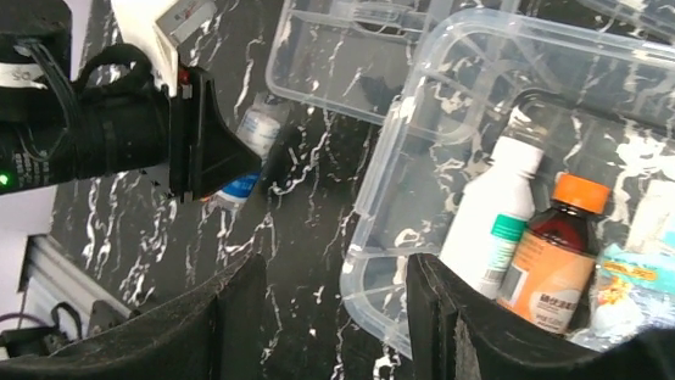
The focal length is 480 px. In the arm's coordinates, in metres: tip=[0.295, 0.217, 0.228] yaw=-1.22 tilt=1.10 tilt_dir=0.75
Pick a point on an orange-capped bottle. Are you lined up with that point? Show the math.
Orange-capped bottle: pixel (551, 266)
Going straight down, the gripper lands at: (512, 255)
Error right in the picture ~ 0.025 m
Error up in the picture ~ -0.006 m
Picture right, in the arm's axes = (cos(yaw), sin(yaw)) = (cos(-1.22), sin(-1.22)) = (0.344, -0.939)
Picture up, in the arm's axes = (-sin(yaw), cos(yaw)) = (0.939, 0.344)
Move = error right * picture right + error up * picture up = 0.025 * (0.344, -0.939) + (-0.006) * (0.939, 0.344) = (0.003, -0.026) m
Target = tip + move = (0.295, 0.217) + (0.003, -0.026) = (0.298, 0.191) m
Length of the move = sqrt(0.003**2 + (-0.026)**2) = 0.026 m
Lined up (within 0.02 m)? 0.026 >= 0.02, so no
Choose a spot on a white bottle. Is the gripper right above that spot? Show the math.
White bottle: pixel (495, 213)
Going straight down, the gripper lands at: (512, 255)
Error right in the picture ~ -0.008 m
Error up in the picture ~ 0.025 m
Picture right, in the arm's axes = (cos(yaw), sin(yaw)) = (cos(-1.22), sin(-1.22)) = (0.344, -0.939)
Picture up, in the arm's axes = (-sin(yaw), cos(yaw)) = (0.939, 0.344)
Move = error right * picture right + error up * picture up = -0.008 * (0.344, -0.939) + 0.025 * (0.939, 0.344) = (0.021, 0.016) m
Target = tip + move = (0.295, 0.217) + (0.021, 0.016) = (0.316, 0.233) m
Length of the move = sqrt(0.021**2 + 0.016**2) = 0.026 m
Lined up (within 0.02 m)? 0.026 >= 0.02, so no
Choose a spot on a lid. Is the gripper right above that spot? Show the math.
Lid: pixel (575, 190)
Going straight down, the gripper lands at: (512, 255)
Error right in the picture ~ 0.037 m
Error up in the picture ~ 0.037 m
Picture right, in the arm's axes = (cos(yaw), sin(yaw)) = (cos(-1.22), sin(-1.22)) = (0.344, -0.939)
Picture up, in the arm's axes = (-sin(yaw), cos(yaw)) = (0.939, 0.344)
Move = error right * picture right + error up * picture up = 0.037 * (0.344, -0.939) + 0.037 * (0.939, 0.344) = (0.047, -0.022) m
Target = tip + move = (0.295, 0.217) + (0.047, -0.022) = (0.342, 0.195) m
Length of the move = sqrt(0.047**2 + (-0.022)**2) = 0.052 m
Lined up (within 0.02 m)? 0.052 >= 0.02, so no
